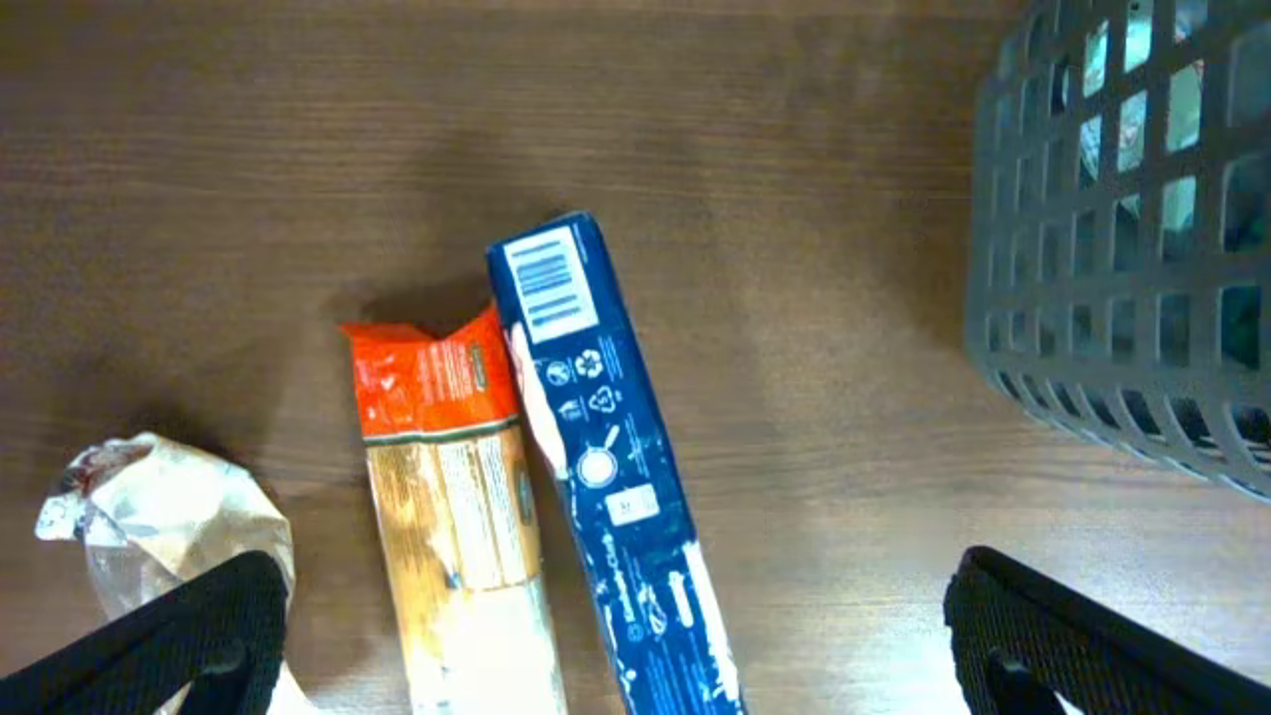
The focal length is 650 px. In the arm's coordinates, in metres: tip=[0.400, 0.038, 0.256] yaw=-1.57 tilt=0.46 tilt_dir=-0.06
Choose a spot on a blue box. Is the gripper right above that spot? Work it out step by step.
Blue box: pixel (598, 428)
Spot straight below the gripper: (620, 437)
Offset right in the picture ≈ -0.010 m
Offset up in the picture ≈ 0.004 m
Picture right, in the arm's axes = (cos(yaw), sin(yaw)) = (cos(-1.57), sin(-1.57)) = (0.001, -1.000)
Picture up, in the arm's axes = (-sin(yaw), cos(yaw)) = (1.000, 0.001)
Move = offset right · picture right + offset up · picture up = -0.010 · (0.001, -1.000) + 0.004 · (1.000, 0.001) = (0.004, 0.010) m
New position = tip + move = (0.400, 0.038) + (0.004, 0.010) = (0.404, 0.048) m
Length of the move = √(0.004² + 0.010²) = 0.011 m
Lined up (within 0.02 m)? 0.011 < 0.02, so yes
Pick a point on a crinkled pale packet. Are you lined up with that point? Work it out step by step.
Crinkled pale packet: pixel (165, 509)
Spot straight below the gripper: (620, 437)
Offset right in the picture ≈ -0.223 m
Offset up in the picture ≈ -0.042 m
Picture right, in the arm's axes = (cos(yaw), sin(yaw)) = (cos(-1.57), sin(-1.57)) = (0.001, -1.000)
Picture up, in the arm's axes = (-sin(yaw), cos(yaw)) = (1.000, 0.001)
Move = offset right · picture right + offset up · picture up = -0.223 · (0.001, -1.000) + (-0.042) · (1.000, 0.001) = (-0.042, 0.223) m
New position = tip + move = (0.400, 0.038) + (-0.042, 0.223) = (0.358, 0.261) m
Length of the move = √((-0.042)² + 0.223²) = 0.227 m
Lined up (within 0.02 m)? 0.227 ≥ 0.02, so no
